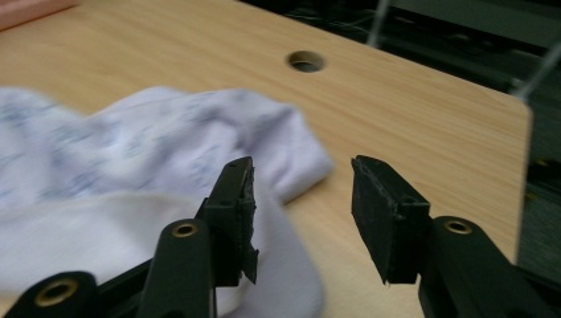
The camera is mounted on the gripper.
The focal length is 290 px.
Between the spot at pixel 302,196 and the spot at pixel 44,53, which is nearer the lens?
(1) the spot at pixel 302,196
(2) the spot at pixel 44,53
(1) the spot at pixel 302,196
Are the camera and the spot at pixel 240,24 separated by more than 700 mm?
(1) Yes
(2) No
(2) No
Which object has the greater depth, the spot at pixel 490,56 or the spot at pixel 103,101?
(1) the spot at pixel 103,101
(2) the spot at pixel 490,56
(2) the spot at pixel 490,56
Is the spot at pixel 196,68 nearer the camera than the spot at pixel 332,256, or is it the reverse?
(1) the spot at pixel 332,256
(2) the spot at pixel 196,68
(1) the spot at pixel 332,256
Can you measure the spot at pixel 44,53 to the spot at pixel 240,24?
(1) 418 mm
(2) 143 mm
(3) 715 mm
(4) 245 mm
(4) 245 mm
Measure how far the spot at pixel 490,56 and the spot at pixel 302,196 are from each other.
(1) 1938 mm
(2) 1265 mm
(1) 1938 mm
